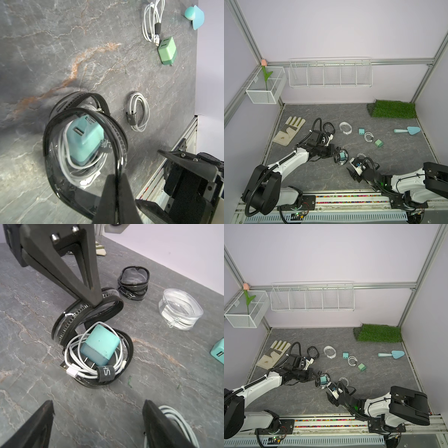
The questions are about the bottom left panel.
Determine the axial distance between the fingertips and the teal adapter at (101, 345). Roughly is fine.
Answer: about 66 millimeters
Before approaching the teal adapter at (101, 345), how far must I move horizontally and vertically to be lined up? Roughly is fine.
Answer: 4 millimeters right; 12 millimeters up
